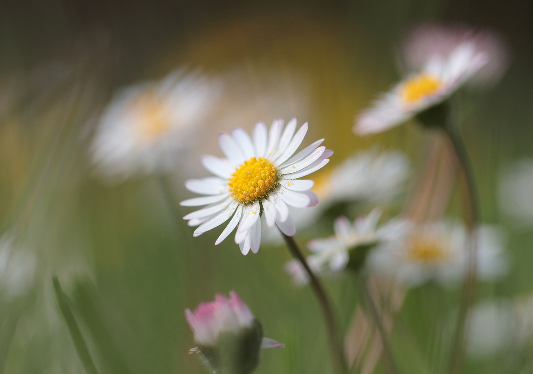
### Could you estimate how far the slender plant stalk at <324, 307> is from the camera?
3 in.

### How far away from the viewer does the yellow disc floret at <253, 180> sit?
3 in.

